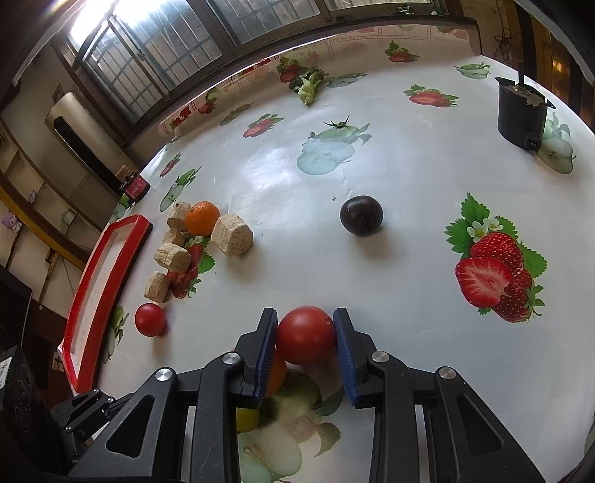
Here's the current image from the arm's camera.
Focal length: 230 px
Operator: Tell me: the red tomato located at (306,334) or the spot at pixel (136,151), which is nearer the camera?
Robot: Going with the red tomato located at (306,334).
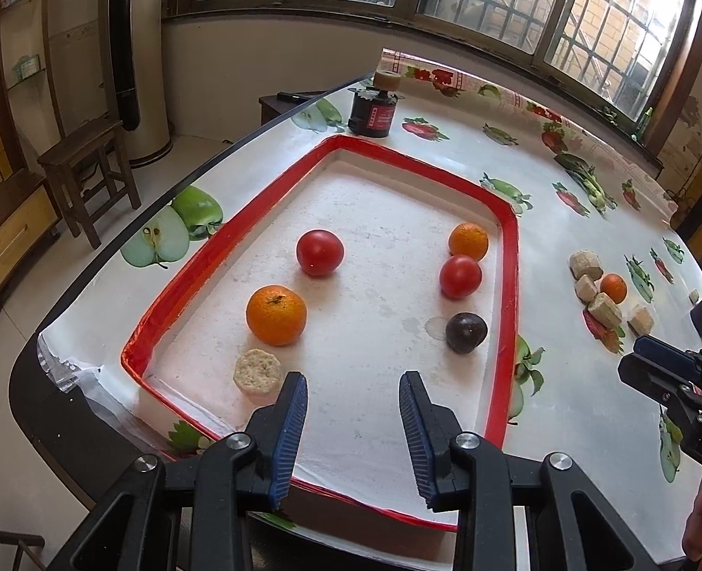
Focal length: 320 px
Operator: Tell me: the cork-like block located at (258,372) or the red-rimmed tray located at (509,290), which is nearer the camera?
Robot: Going with the cork-like block.
